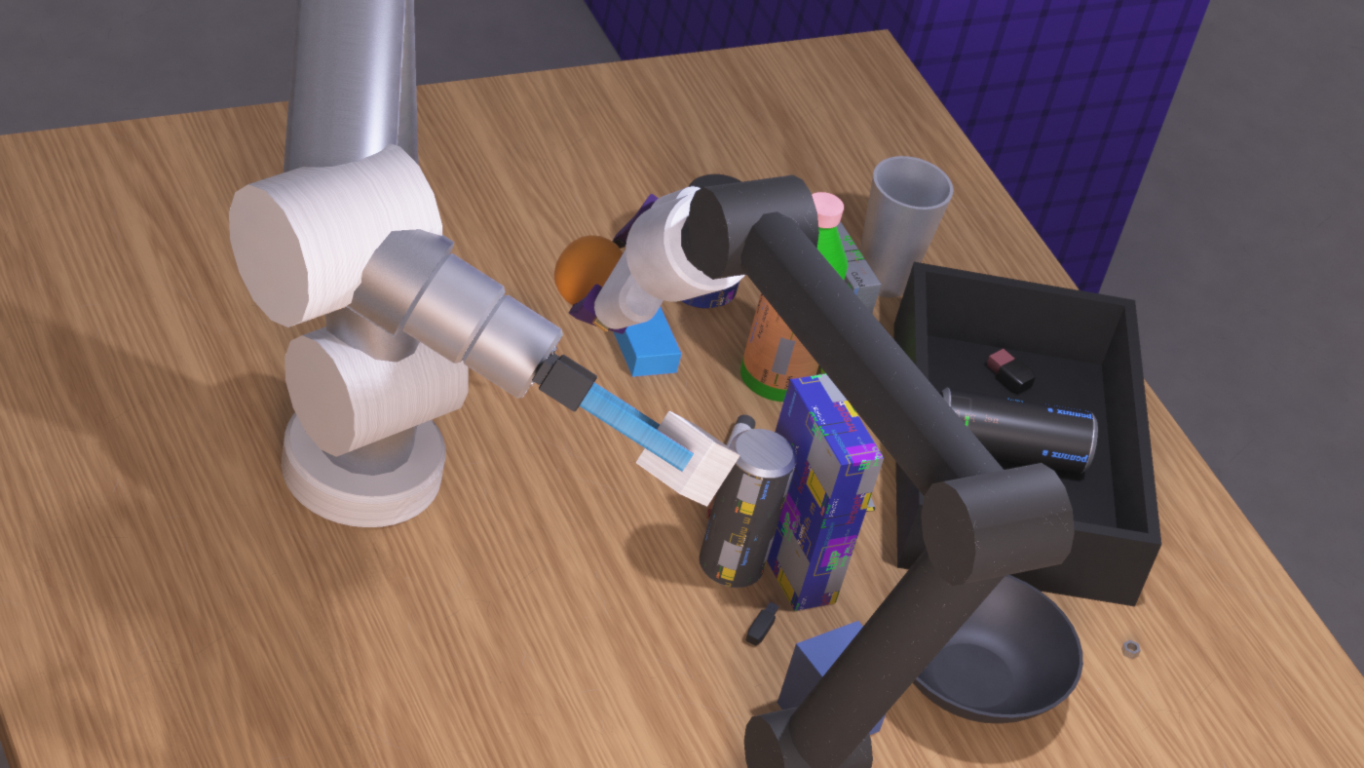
Estimate, in the real 3D scene, the distance from the cube at (x=700, y=466) to the can at (x=747, y=509). Answer in m.

0.33 m

Which is farther from the spot the photo was taken from, the bowl at (x=1006, y=659) or the cube at (x=700, y=466)?

the bowl

Is the can at (x=747, y=509) farther from the camera than the point at (x=510, y=31)? Write 1 for yes and 0 for no.

0

Distance of the point at (x=1139, y=360) from the lens? Answer in m.

2.48 m

